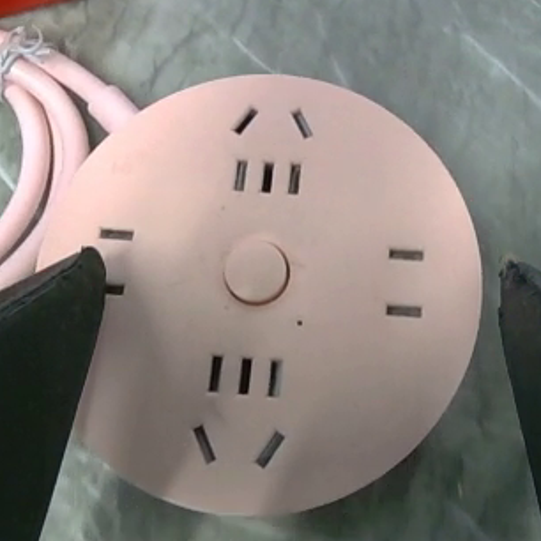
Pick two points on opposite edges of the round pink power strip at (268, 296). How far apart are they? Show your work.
Actual size ~ 10.1 cm
Edge pixels: (219, 82), (316, 506)
Size in pixels = sqrt((316 - 219)**2 + (506 - 82)**2) = 435 px
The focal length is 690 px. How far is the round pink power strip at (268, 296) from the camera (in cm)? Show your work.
Distance from the camera = focal length * actual size / size in pixels = 690 * 10.1 / 435 = 16.0 cm
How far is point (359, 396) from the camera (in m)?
0.157
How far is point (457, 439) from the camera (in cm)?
16.8
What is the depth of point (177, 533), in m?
0.162
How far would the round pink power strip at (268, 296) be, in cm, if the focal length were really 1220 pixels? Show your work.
Distance from the camera = focal length * actual size / size in pixels = 1220 * 10.1 / 435 = 28.3 cm
